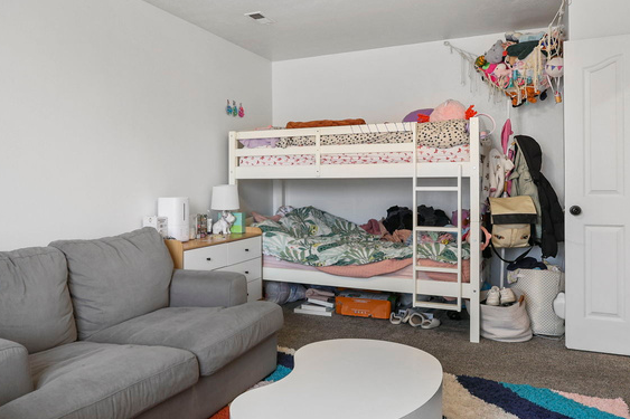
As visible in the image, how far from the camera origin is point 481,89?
5140mm

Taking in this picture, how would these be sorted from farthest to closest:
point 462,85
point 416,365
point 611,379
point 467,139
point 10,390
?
1. point 462,85
2. point 467,139
3. point 611,379
4. point 416,365
5. point 10,390

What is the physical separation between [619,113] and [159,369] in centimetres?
326

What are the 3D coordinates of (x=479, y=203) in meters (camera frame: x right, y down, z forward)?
(1.15, -0.05, 4.24)

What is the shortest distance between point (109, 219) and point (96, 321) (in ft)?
2.99

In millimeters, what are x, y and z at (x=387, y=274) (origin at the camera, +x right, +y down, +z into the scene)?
(522, 488, 4387)

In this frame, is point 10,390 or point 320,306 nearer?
point 10,390

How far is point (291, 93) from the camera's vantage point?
18.8ft

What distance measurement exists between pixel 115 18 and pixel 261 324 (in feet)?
7.05

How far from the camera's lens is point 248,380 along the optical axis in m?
2.94

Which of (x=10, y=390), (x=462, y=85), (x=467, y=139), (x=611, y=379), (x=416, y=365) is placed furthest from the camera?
(x=462, y=85)

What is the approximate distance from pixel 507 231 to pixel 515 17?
167cm

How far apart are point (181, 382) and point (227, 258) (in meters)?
1.82

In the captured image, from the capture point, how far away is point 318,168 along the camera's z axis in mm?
4506

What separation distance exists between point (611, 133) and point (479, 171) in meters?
0.83

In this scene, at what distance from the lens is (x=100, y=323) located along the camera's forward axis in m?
2.67

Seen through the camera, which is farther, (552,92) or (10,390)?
(552,92)

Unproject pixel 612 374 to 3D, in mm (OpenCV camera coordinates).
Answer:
(1649, 931, 3512)

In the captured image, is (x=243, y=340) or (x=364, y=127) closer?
(x=243, y=340)

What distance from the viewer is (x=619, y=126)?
383 centimetres

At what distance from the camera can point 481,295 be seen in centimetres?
466

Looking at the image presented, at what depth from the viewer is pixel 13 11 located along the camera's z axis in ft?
8.64

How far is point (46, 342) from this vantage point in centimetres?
234
